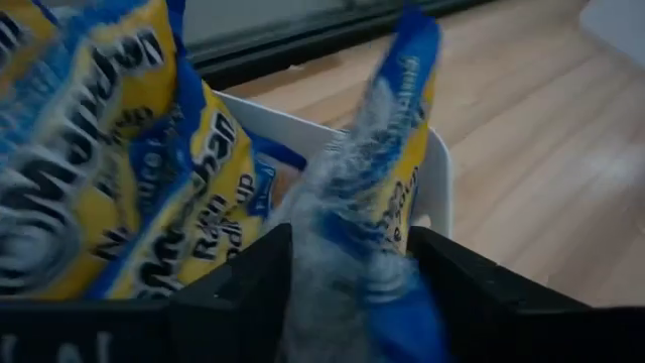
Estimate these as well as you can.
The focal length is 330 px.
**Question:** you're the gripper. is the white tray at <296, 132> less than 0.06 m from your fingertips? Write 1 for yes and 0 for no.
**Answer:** 0

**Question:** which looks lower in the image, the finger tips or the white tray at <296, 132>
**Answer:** The finger tips

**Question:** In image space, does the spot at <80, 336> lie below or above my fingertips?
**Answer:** Below

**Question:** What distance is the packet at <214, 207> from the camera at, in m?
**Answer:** ~0.144 m

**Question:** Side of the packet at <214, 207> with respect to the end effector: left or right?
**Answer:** Left

